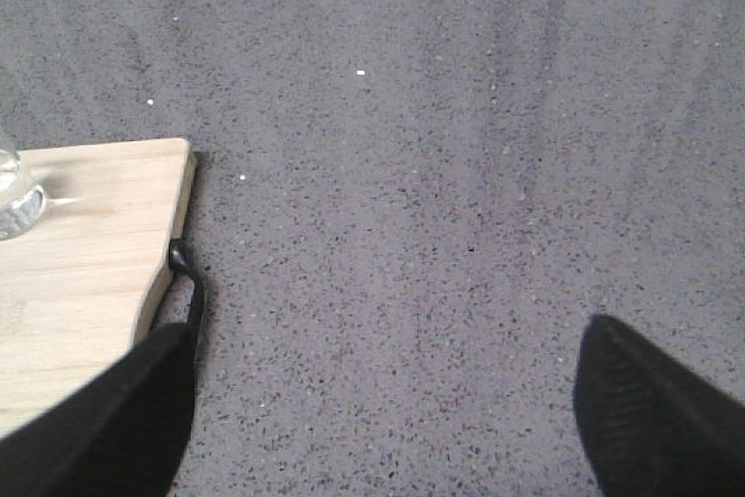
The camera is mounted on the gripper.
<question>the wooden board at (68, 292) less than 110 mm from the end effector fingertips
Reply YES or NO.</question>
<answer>NO</answer>
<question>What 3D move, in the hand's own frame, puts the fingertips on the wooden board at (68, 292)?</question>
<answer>166 mm left, then 96 mm down, then 198 mm forward</answer>
